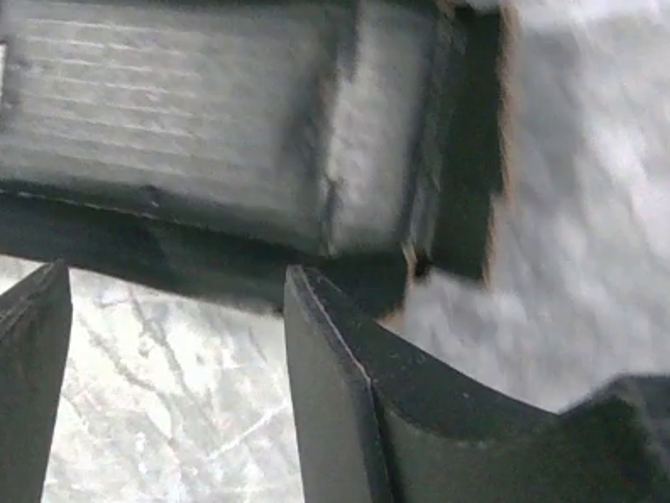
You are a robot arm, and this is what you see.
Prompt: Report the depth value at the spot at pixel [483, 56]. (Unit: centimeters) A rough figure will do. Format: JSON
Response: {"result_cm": 20}

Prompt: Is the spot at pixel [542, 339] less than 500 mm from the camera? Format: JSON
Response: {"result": true}

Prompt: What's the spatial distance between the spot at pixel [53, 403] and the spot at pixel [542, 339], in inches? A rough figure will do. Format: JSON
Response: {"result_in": 6}

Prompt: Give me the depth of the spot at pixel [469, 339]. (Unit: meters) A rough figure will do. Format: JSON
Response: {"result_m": 0.22}

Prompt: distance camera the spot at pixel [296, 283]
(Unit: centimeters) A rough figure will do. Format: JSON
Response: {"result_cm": 13}

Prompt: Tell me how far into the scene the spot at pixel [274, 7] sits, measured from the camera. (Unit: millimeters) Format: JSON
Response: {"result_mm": 220}

